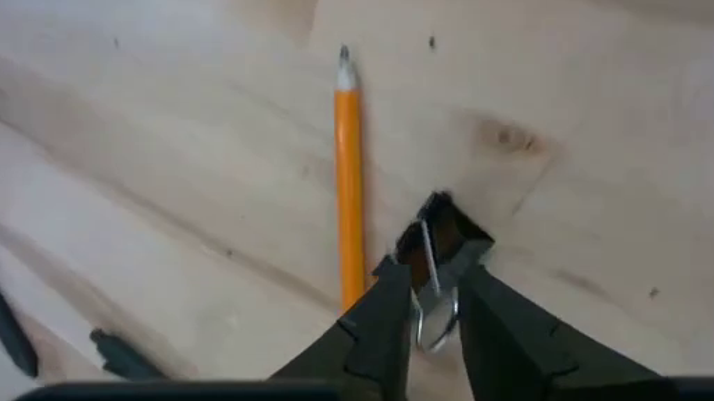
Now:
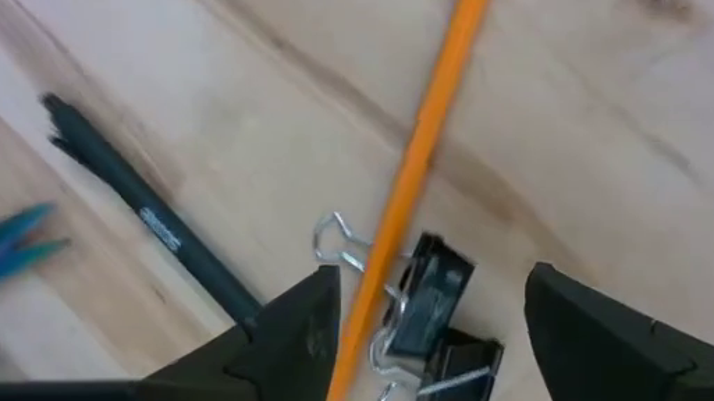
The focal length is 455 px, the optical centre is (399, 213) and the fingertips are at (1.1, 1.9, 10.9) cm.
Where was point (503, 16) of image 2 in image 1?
[381, 190]
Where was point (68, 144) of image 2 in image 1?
[114, 368]
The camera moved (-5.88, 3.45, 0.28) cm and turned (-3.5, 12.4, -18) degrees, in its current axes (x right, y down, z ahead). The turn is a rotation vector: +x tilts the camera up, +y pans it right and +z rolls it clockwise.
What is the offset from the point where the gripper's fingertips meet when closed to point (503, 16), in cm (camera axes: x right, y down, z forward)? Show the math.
Same point in image 1: (381, 190)
Lens distortion: small
Without the rotation = (381, 190) rotated by (3.5, -12.4, 18) degrees = (294, 141)
Disparity in x = 294 − 503 = -209 px
Pixels from centre = 294 − 399 = -105 px
Depth = (focal length × move right − pixels from centre × move ahead) / disparity = (455 × (-5.88) − (-105) × 0.28) / (-209) = (-2675.4 − (-29.4)) / (-209) = -2646 / (-209) = 12.7 cm
Right of the camera = (x − centre x) × depth / focal length = (503 − 399) × 12.7 / 455 = 2.9 cm
Down from the camera = (y − centre y) × depth / focal length = (16 − 213) × 12.7 / 455 = -5.5 cm
Offset = (right, down, depth) − fingertips = (2.9, -5.5, 12.7) − (1.1, 1.9, 10.9) = (1.8, -7.4, 1.8) cm
Between the fingers? no
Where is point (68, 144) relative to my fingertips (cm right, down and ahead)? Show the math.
Same point in image 1: (114, 368)
Lens distortion: small
Without the rotation = (114, 368) rotated by (3.5, -12.4, 18) degrees = (-80, 236)
Disparity in x = -80 − 68 = -148 px
Pixels from centre = -80 − 399 = -479 px
Depth = (focal length × move right − pixels from centre × move ahead) / disparity = (455 × (-5.88) − (-479) × 0.28) / (-148) = (-2675.4 − (-134.12)) / (-148) = -2541.28 / (-148) = 17.2 cm
Right of the camera ≈ -12.7 cm
Down from the camera ≈ -2.6 cm
Offset = (right, down, depth) − fingertips = (-12.7, -2.6, 17.2) − (1.1, 1.9, 10.9) = (-13.8, -4.5, 6.3) cm
Between the fingers? no
